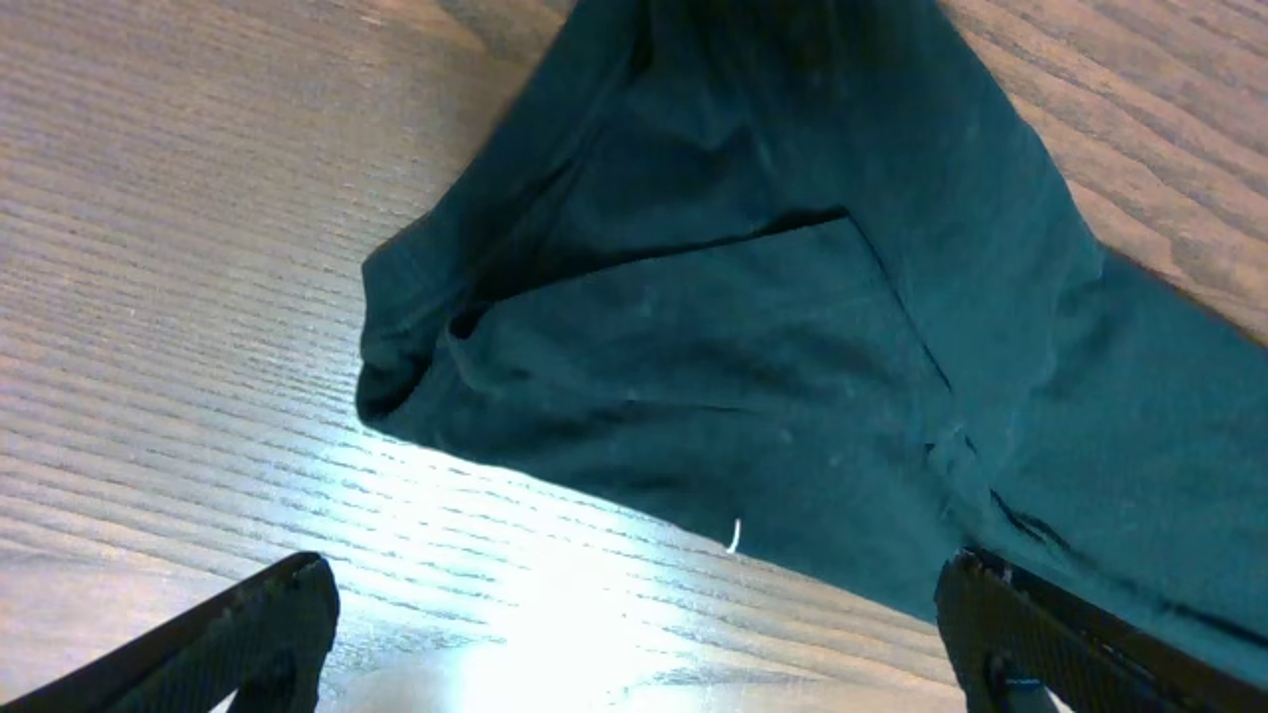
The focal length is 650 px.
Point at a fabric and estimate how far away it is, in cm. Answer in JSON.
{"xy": [755, 304], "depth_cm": 21.0}
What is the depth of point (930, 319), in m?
0.22
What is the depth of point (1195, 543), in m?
0.25
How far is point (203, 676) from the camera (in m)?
0.07
